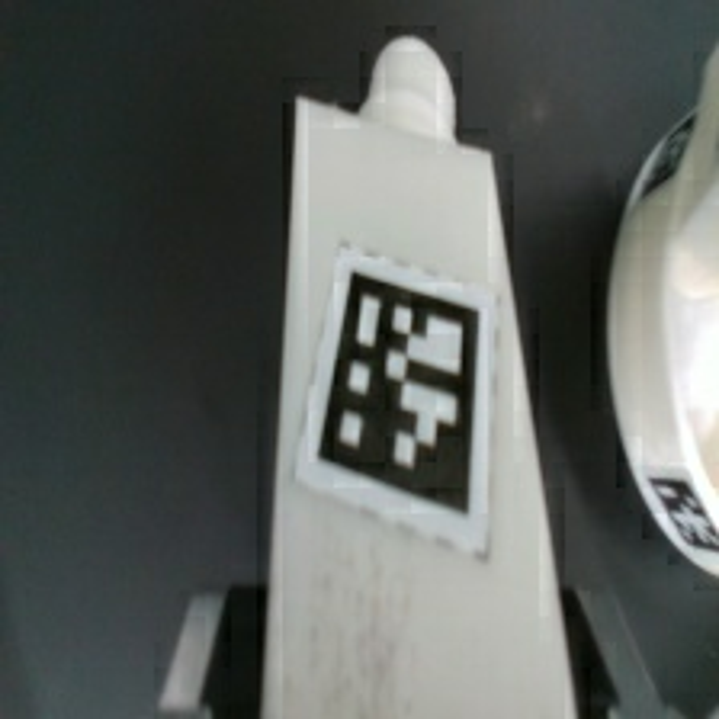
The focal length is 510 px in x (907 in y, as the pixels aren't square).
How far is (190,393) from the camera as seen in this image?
6.84 inches

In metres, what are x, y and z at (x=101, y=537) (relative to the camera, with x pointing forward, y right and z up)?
(0.168, -0.087, -0.034)

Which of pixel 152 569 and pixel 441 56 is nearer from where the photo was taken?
pixel 152 569

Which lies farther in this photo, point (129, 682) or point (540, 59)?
point (540, 59)

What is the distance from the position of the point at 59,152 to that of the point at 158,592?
0.092 metres

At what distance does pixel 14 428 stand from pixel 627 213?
0.712 feet

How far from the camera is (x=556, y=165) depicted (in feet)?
0.627

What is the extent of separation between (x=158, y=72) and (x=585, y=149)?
15.7cm

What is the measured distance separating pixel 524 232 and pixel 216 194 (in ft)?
0.368

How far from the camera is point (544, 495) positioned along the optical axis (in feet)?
0.599

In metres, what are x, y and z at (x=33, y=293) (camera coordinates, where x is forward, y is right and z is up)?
(0.171, -0.112, 0.011)

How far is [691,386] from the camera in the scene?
155 millimetres

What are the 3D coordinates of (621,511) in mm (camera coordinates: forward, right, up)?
(185, 93, -32)

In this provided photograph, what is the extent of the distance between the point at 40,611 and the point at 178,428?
0.177 feet

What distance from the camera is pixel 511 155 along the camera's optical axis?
0.190 meters

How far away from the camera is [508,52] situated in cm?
19.3

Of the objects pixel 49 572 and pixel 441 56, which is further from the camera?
pixel 441 56

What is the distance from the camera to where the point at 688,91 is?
0.650 ft

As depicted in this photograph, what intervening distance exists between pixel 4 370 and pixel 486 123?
0.572 feet

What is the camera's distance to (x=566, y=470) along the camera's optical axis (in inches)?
7.24

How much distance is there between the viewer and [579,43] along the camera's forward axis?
0.195 meters
